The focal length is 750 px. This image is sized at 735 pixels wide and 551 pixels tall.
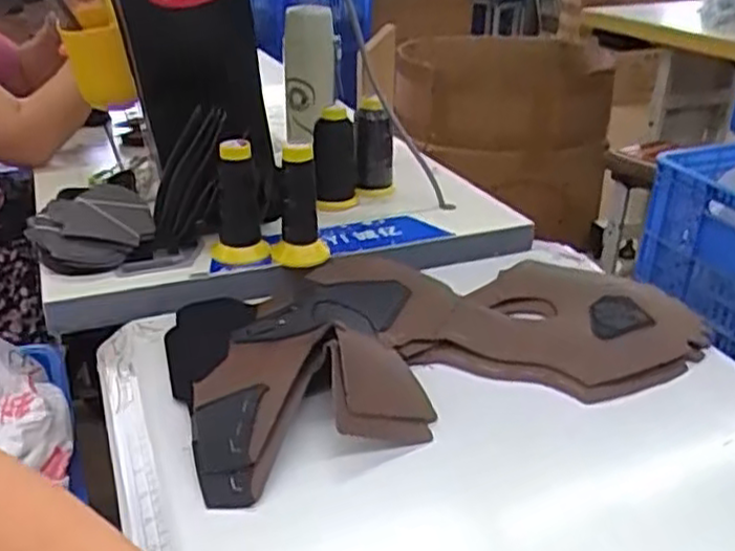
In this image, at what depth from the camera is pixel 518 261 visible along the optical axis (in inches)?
31.04

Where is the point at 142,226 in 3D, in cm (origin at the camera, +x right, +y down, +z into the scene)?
(-23.8, -5.1, 78.2)

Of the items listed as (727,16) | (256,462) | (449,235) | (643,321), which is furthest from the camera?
(727,16)

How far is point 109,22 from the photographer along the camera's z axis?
750mm

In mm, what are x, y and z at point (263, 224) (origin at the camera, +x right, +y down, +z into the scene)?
(-113, -55, 813)

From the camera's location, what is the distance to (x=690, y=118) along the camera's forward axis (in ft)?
7.121

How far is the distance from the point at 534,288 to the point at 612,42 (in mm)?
1855

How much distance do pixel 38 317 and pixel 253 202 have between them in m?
0.432

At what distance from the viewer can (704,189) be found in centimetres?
127.0

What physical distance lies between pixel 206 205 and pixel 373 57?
0.351m

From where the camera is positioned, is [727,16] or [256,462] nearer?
[256,462]

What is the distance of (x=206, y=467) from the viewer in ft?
1.675

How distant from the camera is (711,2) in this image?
2.061 metres

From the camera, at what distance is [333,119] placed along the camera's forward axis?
0.863 metres

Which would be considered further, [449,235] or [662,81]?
[662,81]

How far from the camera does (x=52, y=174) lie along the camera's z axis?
3.157 ft

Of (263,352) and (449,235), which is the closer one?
(263,352)

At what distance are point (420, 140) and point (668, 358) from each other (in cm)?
150.7

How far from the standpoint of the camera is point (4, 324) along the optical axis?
1008mm

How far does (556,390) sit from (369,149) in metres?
0.399

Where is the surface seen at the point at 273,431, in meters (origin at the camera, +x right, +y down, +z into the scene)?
(-0.067, 0.111, 0.532)

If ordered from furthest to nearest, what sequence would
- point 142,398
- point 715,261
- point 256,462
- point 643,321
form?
point 715,261 > point 643,321 > point 142,398 > point 256,462

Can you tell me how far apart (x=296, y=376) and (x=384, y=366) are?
76 millimetres
